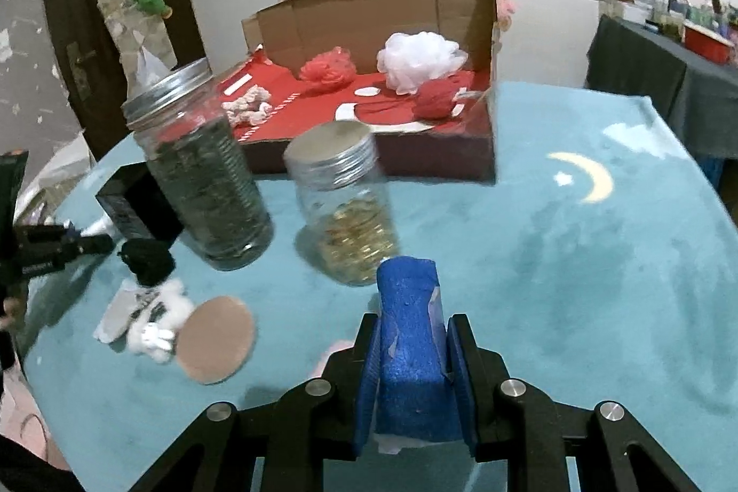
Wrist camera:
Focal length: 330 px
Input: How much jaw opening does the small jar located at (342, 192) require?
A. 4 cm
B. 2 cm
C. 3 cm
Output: A
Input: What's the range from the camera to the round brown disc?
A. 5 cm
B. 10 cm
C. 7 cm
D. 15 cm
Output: D
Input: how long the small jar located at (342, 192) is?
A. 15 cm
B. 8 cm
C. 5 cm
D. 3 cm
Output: B
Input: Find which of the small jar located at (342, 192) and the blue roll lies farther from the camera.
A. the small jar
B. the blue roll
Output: A
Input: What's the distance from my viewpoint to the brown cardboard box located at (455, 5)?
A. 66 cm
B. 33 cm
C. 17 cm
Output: B
